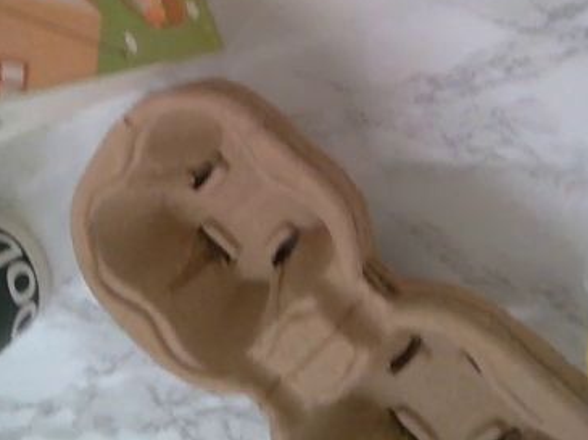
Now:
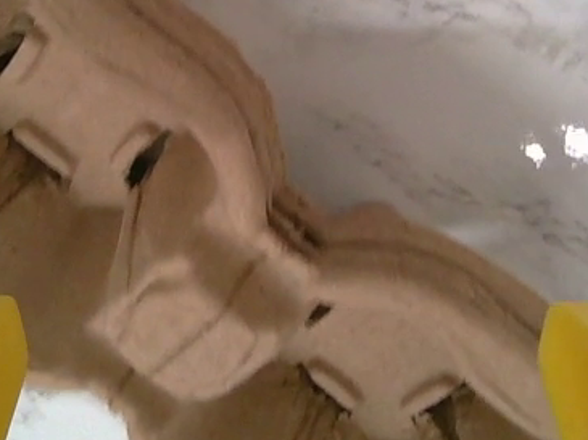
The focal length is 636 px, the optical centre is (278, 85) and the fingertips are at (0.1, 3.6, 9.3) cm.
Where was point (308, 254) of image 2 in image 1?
[388, 297]
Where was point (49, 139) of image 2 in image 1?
[224, 232]
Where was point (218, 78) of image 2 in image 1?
[336, 187]
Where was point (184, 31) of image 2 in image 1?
[318, 161]
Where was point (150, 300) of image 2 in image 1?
[291, 325]
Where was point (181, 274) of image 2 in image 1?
[310, 307]
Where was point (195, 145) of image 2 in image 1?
[321, 228]
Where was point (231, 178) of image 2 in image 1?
[342, 246]
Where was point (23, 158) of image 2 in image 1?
[207, 245]
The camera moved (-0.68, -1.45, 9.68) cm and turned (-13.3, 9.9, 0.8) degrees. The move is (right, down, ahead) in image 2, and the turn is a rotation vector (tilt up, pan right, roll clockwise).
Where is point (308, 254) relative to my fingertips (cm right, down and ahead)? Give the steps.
In image 1: (388, 297)
Lens distortion: small
Corrected for the turn = (388, 297) rotated by (13.3, -9.9, -0.8) degrees = (276, 139)
Disparity in y = 139 − 254 = -115 px
Pixels from centre = 139 − 85 = 54 px
Depth = (focal length × move down − pixels from centre × move ahead) / disparity = (636 × (-1.45) − 54 × 9.68) / (-115) = (-922.2 − 522.72) / (-115) = -1444.92 / (-115) = 12.6 cm
Right of the camera = (x − centre x) × depth / focal length = (308 − 278) × 12.6 / 636 = 0.6 cm
Down from the camera = (y − centre y) × depth / focal length = (254 − 85) × 12.6 / 636 = 3.3 cm
Offset = (right, down, depth) − fingertips = (0.6, 3.3, 12.6) − (0.1, 3.6, 9.3) = (0.5, -0.3, 3.3) cm
If I closed now, would that point be between the fingertips? no
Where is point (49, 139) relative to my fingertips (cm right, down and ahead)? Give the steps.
In image 1: (224, 232)
Lens distortion: small
Corrected for the turn = (224, 232) rotated by (13.3, -9.9, -0.8) degrees = (114, 85)
Disparity in x = 114 − 49 = 65 px
Pixels from centre = 114 − 278 = -164 px
Depth = (focal length × move right − pixels from centre × move ahead) / disparity = (636 × (-0.68) − (-164) × 9.68) / 65 = (-432.48 − (-1587.52)) / 65 = 1155.04 / 65 = 17.8 cm
Right of the camera = (x − centre x) × depth / focal length = (49 − 278) × 17.8 / 636 = -6.4 cm
Down from the camera = (y − centre y) × depth / focal length = (139 − 85) × 17.8 / 636 = 1.5 cm
Offset = (right, down, depth) − fingertips = (-6.4, 1.5, 17.8) − (0.1, 3.6, 9.3) = (-6.5, -2.1, 8.5) cm
If I closed now, would that point be between the fingertips? no
